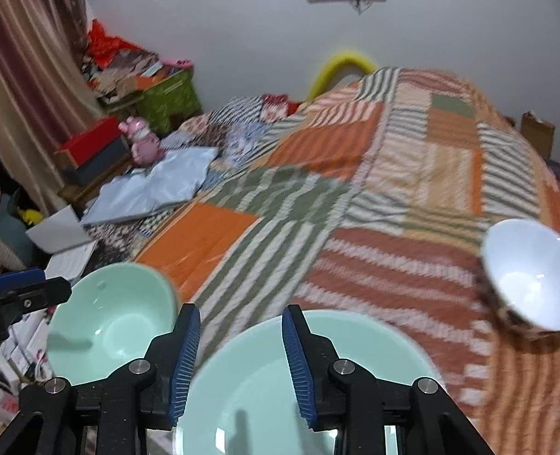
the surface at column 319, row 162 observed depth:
45 cm
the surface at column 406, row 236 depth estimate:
30 cm
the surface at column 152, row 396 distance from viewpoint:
6 cm
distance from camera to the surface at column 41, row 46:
98 cm
